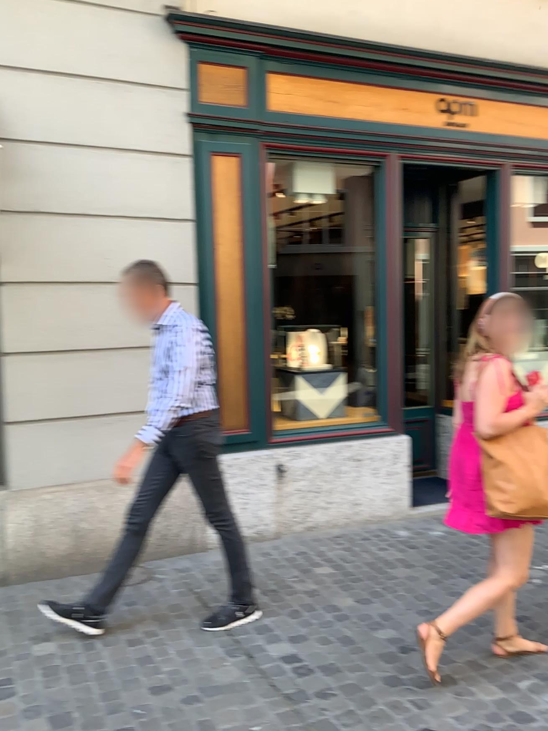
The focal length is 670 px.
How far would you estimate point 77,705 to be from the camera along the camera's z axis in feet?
9.01

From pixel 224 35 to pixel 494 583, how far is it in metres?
3.55

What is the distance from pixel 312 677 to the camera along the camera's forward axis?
296cm

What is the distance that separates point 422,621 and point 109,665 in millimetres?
1558

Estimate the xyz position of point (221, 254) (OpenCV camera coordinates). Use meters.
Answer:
(-0.35, -0.74, 4.45)

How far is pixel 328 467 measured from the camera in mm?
4862

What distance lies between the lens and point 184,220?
14.0ft

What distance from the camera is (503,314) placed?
2.92 m

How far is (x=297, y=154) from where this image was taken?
4782mm

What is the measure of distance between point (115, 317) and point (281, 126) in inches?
67.8

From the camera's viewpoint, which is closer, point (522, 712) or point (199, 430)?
point (522, 712)

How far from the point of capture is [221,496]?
11.0 ft

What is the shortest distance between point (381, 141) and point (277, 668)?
3.61 metres

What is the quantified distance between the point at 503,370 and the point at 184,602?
2.09m

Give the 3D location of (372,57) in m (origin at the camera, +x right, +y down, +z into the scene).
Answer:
(0.68, -2.14, 4.62)

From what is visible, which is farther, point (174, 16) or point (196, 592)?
point (174, 16)

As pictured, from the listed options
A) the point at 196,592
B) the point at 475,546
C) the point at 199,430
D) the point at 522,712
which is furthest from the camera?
the point at 475,546

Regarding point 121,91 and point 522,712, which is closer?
point 522,712

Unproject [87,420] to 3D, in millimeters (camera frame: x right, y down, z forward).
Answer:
(-1139, 337, 4106)

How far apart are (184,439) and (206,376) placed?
0.33m

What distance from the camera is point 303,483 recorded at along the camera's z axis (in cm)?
478

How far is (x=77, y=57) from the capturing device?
12.9 ft

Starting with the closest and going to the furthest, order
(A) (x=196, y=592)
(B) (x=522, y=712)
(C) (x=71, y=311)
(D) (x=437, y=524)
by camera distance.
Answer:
(B) (x=522, y=712)
(A) (x=196, y=592)
(C) (x=71, y=311)
(D) (x=437, y=524)
